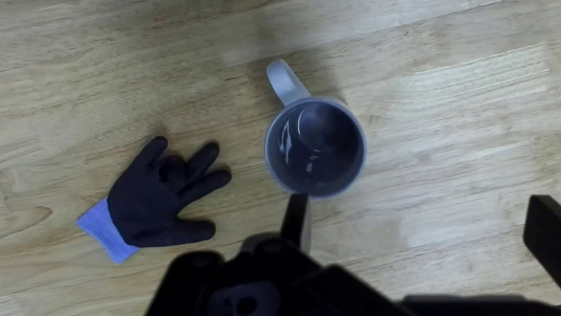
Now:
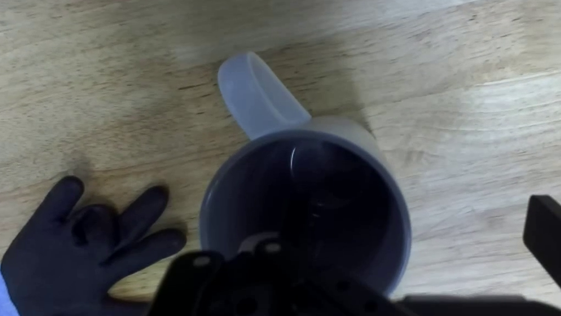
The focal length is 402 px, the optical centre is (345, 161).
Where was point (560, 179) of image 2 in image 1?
[462, 131]
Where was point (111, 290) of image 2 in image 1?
[179, 214]
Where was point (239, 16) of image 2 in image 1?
[263, 34]
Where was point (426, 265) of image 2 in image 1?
[384, 188]
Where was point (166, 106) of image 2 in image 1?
[217, 91]
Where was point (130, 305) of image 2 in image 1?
[193, 223]
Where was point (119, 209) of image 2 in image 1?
[185, 159]
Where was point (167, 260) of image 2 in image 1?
[217, 191]
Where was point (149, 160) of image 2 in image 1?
[205, 126]
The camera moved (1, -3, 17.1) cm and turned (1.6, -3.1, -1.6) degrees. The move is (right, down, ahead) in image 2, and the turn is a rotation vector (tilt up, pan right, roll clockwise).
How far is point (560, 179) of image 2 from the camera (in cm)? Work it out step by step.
Same point in image 1: (462, 131)
Lens distortion: small
Corrected for the turn = (462, 131) rotated by (-1.6, 3.1, 1.6) degrees = (486, 145)
Shift in x = 486 - 560 = -74 px
Pixels from centre = 486 - 345 = 141 px
Depth = (focal length * move right - pixels from centre * move ahead) / shift = (402 * 1 - 141 * 17.1) / (-74) = (402 - 2411.1) / (-74) = -2009.1 / (-74) = 27.1 cm
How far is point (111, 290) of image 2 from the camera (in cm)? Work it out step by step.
Same point in image 1: (179, 214)
Lens distortion: small
Corrected for the turn = (179, 214) rotated by (-1.6, 3.1, 1.6) degrees = (202, 220)
Shift in x = 202 - 111 = 91 px
Pixels from centre = 202 - 345 = -143 px
Depth = (focal length * move right - pixels from centre * move ahead) / shift = (402 * 1 - (-143) * 17.1) / 91 = (402 - (-2445.3)) / 91 = 2847.3 / 91 = 31.3 cm
